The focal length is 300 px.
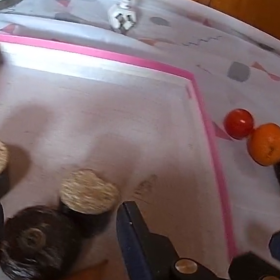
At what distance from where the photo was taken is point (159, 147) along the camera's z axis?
0.793 feet

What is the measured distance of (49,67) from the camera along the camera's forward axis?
26.1 cm

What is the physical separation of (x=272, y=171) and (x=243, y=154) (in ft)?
0.130

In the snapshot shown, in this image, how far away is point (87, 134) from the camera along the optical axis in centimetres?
22.6

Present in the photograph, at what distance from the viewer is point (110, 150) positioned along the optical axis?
0.732 ft

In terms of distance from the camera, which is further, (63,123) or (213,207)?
(63,123)

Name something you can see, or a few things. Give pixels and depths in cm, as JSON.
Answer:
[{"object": "pink-rimmed tray", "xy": [95, 54], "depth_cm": 26.4}]

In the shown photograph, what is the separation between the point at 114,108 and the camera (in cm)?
25.5

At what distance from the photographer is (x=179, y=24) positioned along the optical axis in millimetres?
431

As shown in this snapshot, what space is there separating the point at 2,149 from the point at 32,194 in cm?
3.6

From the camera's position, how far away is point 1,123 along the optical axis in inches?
8.14

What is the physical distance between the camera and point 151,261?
0.086 m

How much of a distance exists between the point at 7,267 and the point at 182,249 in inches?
4.34

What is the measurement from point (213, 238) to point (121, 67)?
170mm

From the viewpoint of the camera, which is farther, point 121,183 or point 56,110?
point 56,110

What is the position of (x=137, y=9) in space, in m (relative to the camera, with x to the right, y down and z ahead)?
(0.004, -0.195, 0.426)

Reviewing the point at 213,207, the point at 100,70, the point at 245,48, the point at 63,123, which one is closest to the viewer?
the point at 213,207

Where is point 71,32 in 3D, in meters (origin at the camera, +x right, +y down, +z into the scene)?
(-0.071, -0.116, 0.303)
